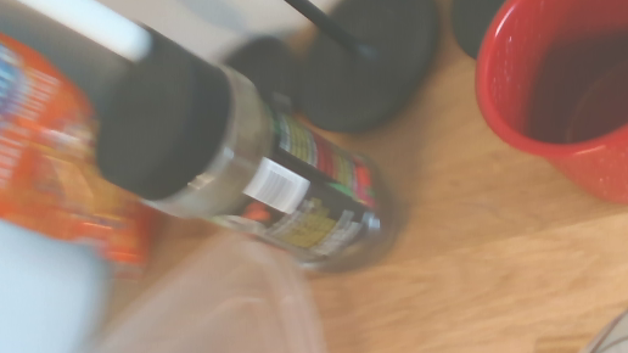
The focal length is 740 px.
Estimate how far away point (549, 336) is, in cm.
34.3
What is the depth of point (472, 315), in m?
0.370
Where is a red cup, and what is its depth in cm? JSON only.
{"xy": [606, 68], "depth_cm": 36.3}
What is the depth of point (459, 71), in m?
0.428
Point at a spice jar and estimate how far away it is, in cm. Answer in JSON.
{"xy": [265, 177], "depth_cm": 33.5}
